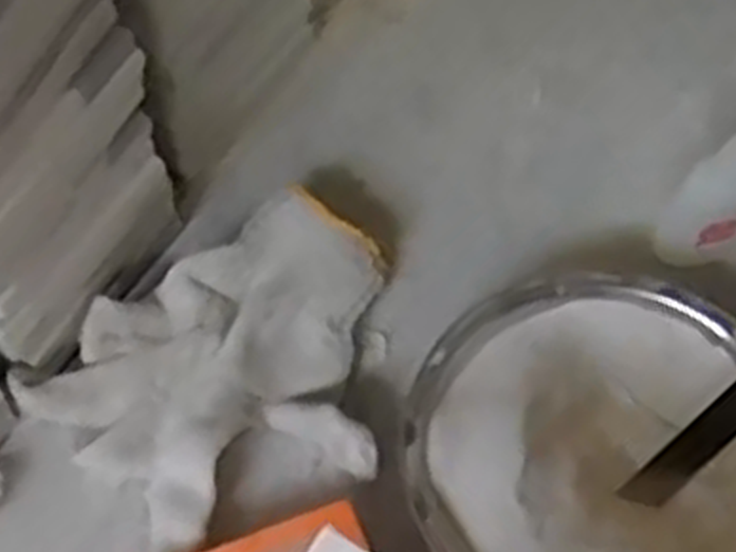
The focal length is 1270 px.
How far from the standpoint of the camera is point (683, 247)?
553mm

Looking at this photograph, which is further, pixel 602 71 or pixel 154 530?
pixel 602 71

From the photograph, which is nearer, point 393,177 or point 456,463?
point 456,463

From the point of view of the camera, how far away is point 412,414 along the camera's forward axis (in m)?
0.491

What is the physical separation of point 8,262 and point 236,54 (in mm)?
159

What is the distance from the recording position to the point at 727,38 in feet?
2.079

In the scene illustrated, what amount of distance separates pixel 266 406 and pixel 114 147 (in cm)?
12.3

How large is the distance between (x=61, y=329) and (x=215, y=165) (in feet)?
0.394

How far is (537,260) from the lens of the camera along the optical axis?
569 mm

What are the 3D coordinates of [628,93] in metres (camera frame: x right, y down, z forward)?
(0.120, -0.084, 0.594)

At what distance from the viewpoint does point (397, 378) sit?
0.541 m

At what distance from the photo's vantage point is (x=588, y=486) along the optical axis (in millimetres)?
484

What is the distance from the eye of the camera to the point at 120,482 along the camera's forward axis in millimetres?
512

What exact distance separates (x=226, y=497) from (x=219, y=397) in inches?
1.80

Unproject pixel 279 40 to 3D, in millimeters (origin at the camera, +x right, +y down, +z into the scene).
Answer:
(-42, -111, 600)

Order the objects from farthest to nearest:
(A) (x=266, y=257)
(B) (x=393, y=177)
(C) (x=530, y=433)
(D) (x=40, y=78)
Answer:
1. (B) (x=393, y=177)
2. (A) (x=266, y=257)
3. (C) (x=530, y=433)
4. (D) (x=40, y=78)

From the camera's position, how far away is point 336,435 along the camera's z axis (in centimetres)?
50.2

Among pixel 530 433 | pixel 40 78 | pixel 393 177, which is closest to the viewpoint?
pixel 40 78

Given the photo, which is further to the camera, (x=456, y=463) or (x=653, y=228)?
(x=653, y=228)

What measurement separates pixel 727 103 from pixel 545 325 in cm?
15.7

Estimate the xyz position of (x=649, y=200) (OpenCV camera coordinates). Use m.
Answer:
(0.125, -0.034, 0.571)

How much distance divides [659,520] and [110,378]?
223 mm

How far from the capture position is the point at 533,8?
0.627 m
